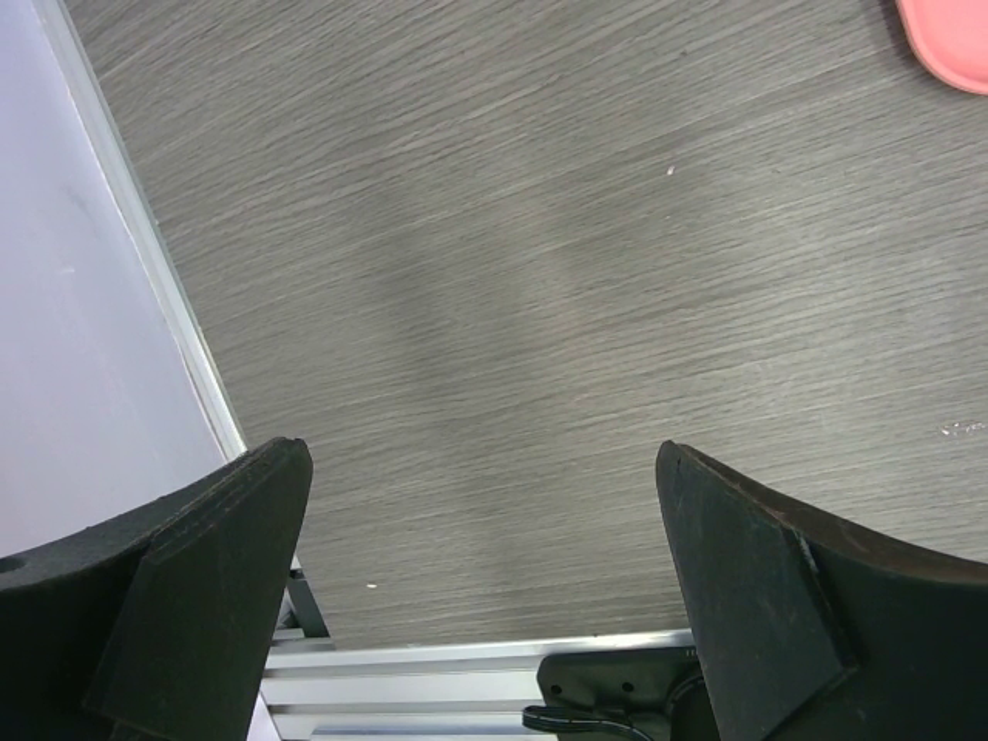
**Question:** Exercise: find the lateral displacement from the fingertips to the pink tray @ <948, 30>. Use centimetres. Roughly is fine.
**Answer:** For the pink tray @ <948, 30>: 16 centimeters to the right.

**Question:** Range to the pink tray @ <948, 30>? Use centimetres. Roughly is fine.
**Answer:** That's 20 centimeters.

